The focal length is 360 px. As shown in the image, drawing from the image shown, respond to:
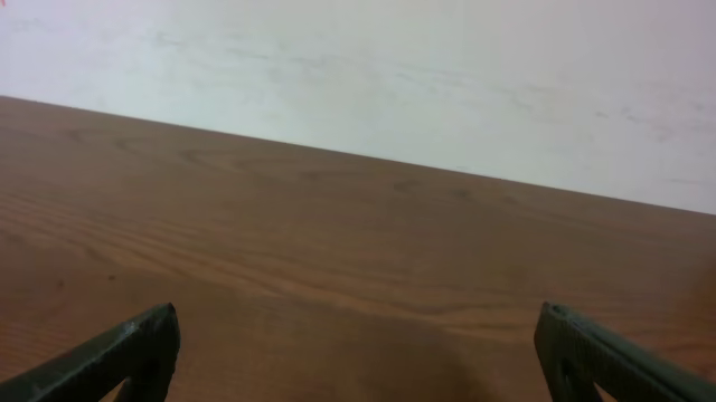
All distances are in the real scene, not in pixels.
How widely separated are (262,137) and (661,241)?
60.9 cm

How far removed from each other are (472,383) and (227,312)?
0.665 ft

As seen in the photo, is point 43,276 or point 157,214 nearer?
point 43,276

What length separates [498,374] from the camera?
0.281 m

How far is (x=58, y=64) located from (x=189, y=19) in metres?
0.282

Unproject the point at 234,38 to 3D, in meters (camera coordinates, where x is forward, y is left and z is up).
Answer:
(0.545, 0.182, 0.244)

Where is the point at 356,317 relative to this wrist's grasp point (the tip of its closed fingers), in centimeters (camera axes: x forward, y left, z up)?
(21.9, -0.2, -6.8)

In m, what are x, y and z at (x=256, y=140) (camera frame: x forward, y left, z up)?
(0.615, 0.166, 0.101)

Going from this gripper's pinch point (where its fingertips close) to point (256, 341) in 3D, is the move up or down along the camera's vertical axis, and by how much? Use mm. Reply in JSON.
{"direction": "down", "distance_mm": 76}

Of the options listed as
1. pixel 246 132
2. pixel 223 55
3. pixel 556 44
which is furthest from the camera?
pixel 246 132

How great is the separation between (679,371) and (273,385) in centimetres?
24.4

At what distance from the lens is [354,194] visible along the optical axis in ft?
1.624

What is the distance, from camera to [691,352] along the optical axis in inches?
12.79

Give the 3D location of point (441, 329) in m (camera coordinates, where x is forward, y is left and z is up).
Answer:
(0.314, -0.075, -0.113)

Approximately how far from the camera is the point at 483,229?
1.505ft

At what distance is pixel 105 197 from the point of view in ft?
1.386

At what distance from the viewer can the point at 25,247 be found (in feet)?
1.110

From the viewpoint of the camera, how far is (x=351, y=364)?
0.903 ft

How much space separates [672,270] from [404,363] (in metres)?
0.376

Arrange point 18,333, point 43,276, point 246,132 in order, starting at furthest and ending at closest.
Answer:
point 246,132 → point 43,276 → point 18,333

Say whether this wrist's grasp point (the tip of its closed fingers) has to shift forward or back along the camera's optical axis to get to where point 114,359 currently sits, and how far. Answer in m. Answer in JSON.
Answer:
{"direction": "back", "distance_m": 0.022}

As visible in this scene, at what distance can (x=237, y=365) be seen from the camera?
0.263 meters

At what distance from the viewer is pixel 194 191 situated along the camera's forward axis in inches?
17.97

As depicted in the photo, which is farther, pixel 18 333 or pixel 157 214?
pixel 157 214

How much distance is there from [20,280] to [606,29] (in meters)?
0.688

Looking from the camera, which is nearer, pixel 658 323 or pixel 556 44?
pixel 658 323

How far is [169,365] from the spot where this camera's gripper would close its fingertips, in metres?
0.050
